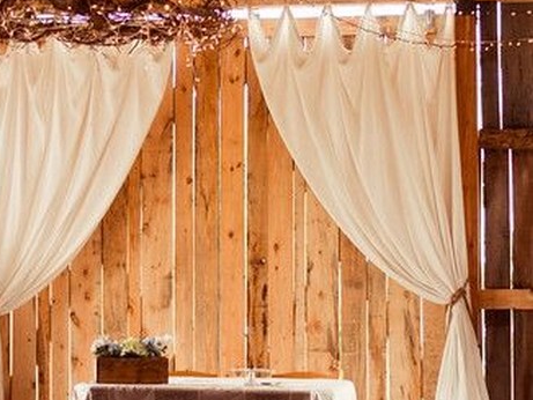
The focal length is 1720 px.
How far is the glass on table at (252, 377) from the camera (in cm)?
961.7
